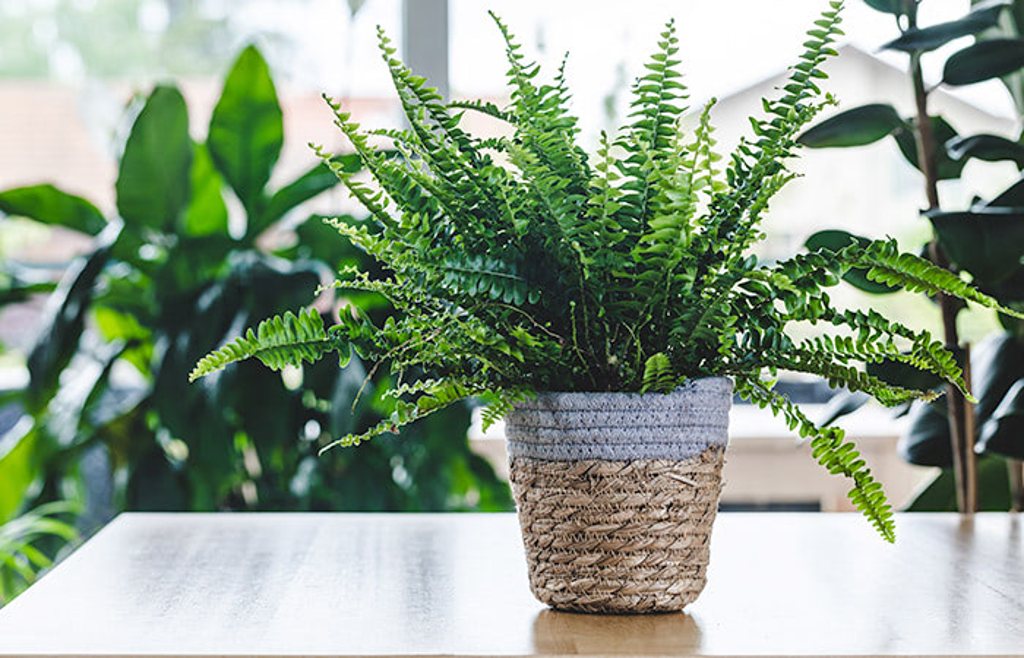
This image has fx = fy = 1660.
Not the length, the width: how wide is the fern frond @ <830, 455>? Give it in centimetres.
3

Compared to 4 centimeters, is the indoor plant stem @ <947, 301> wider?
No.

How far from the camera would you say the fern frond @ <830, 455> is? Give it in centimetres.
111

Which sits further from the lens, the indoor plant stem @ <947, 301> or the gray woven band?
indoor plant stem

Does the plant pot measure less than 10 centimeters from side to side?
No.

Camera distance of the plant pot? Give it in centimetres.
112

